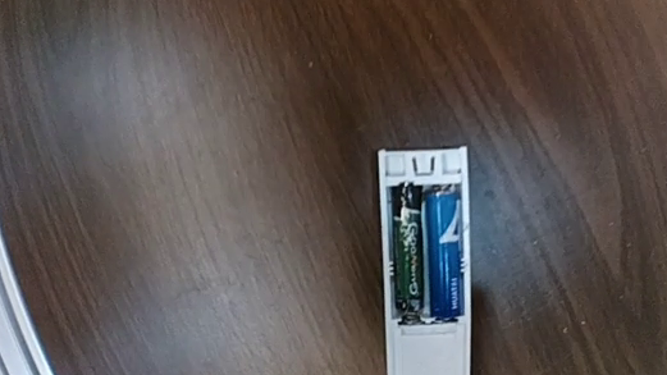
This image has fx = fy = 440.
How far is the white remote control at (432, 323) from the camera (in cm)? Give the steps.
Actual span ≈ 2.9 cm
Opposite edges: (386, 325), (470, 322)
Apparent span = √((470 − 386)² + (325 − 322)²) = 84 px
Distance = focal length × actual span / apparent span = 440 × 2.9 / 84 = 15.2 cm
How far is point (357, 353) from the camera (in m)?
0.16
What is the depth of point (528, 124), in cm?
16.1
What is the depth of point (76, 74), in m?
0.17
